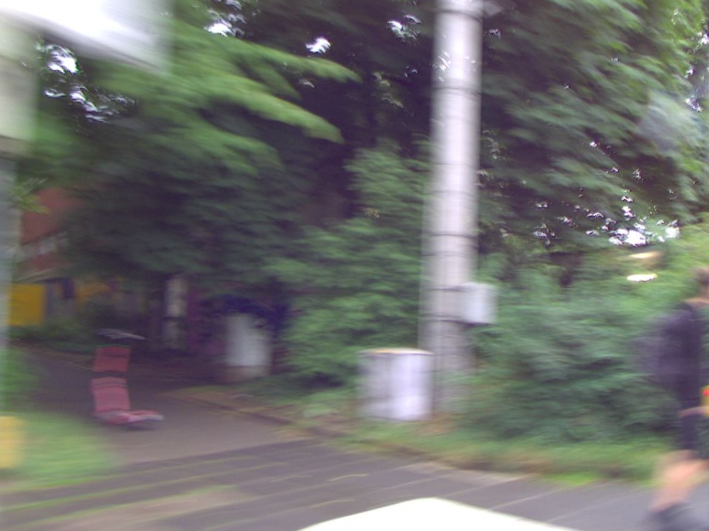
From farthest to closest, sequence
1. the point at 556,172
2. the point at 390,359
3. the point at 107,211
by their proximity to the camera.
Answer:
the point at 107,211 → the point at 556,172 → the point at 390,359

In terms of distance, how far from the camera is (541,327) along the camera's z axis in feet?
26.0

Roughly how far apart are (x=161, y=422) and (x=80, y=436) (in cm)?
179

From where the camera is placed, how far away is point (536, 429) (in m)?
7.64

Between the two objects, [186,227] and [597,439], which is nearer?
[597,439]

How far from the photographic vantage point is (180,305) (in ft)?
81.7

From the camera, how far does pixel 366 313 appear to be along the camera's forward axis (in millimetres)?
11242

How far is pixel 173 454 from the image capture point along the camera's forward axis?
26.6 ft

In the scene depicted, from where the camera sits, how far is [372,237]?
1302 cm

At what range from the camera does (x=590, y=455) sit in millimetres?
7266

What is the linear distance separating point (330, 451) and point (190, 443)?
1.74 meters

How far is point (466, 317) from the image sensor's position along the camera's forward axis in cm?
1000

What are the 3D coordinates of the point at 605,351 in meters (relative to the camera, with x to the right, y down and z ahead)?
(2.53, 0.83, 7.72)

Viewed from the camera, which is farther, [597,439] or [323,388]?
[323,388]

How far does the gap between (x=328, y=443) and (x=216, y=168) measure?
604cm

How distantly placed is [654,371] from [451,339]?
486 centimetres

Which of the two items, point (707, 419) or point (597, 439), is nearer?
point (707, 419)

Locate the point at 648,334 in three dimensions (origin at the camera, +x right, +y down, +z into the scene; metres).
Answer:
(2.11, 0.48, 5.50)

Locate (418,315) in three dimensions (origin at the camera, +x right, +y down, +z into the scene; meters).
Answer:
(0.96, 0.71, 11.38)

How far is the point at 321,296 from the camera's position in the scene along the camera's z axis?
12.1 m

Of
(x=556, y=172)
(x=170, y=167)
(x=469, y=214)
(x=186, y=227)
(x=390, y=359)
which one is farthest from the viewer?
(x=186, y=227)

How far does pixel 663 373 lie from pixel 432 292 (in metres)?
5.29

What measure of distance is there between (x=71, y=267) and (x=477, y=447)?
881 centimetres
